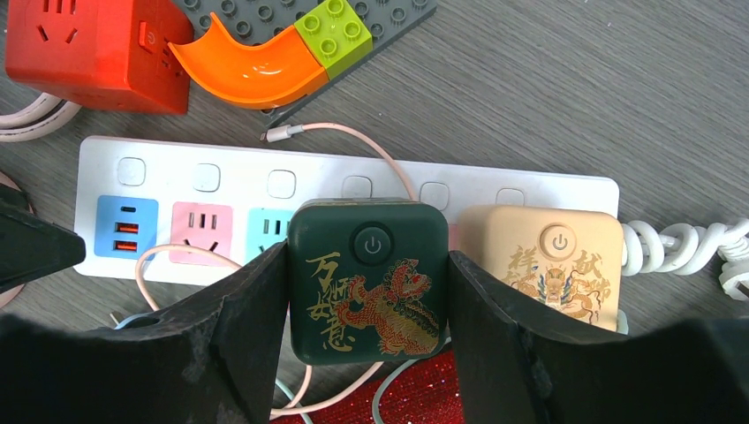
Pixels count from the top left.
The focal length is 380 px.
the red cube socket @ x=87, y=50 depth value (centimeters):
17.9
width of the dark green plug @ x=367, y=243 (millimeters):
53
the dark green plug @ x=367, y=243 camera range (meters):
0.129
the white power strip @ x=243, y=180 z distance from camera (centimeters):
20.9
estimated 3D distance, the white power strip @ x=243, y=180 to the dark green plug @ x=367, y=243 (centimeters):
11.0
